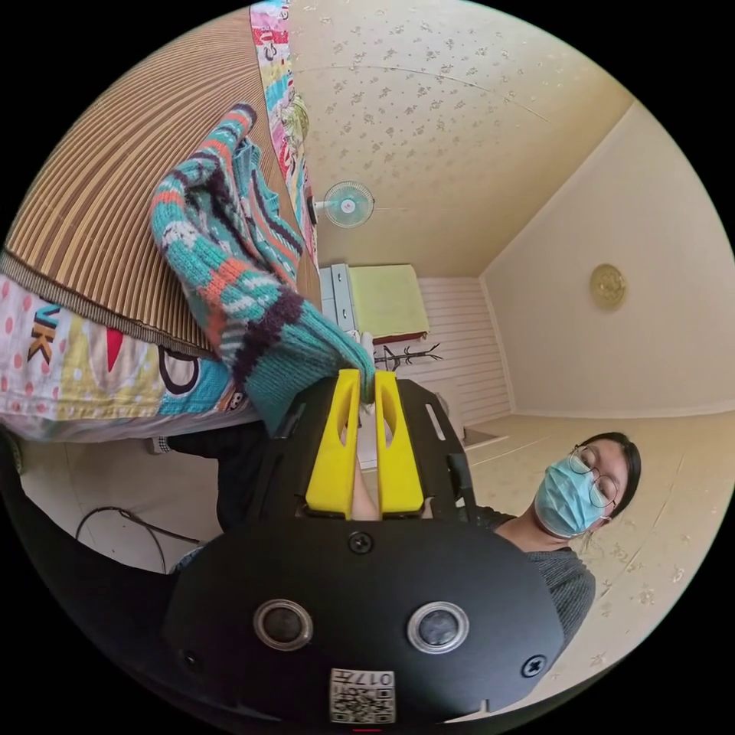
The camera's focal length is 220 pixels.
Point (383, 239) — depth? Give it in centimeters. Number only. 274.5
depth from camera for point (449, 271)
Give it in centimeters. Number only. 383.1
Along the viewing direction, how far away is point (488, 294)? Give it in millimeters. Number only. 4076
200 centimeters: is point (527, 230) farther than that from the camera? Yep
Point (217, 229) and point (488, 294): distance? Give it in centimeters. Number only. 494.7
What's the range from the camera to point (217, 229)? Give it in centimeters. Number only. 29.5
